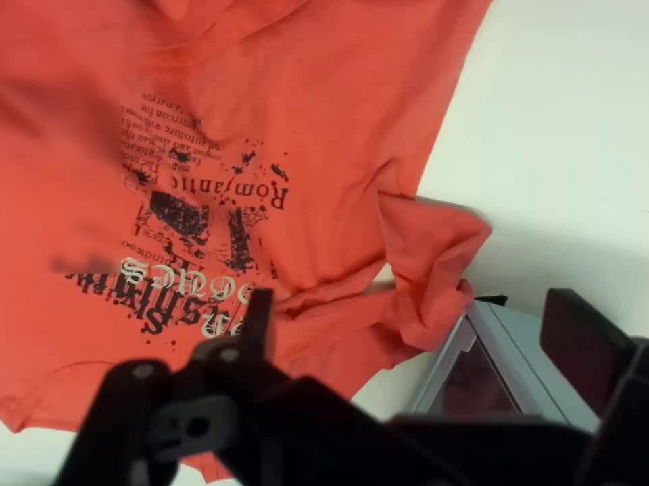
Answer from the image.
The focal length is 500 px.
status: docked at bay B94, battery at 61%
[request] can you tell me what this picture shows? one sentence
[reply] a wrinkled orange-red shirt with printed lettering lies on a white surface, with a grey-framed object and black gripper fingers near the bottom.
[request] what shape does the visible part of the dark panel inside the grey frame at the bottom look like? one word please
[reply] triangle
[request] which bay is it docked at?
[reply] bay B94
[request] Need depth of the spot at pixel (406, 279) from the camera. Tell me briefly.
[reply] 43.8 cm or so.
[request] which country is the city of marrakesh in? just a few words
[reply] it's in morocco
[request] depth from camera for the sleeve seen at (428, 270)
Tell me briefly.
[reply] Approximately 42.5 cm.
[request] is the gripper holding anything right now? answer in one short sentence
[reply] no, its fingers are open and nothing is held between them.
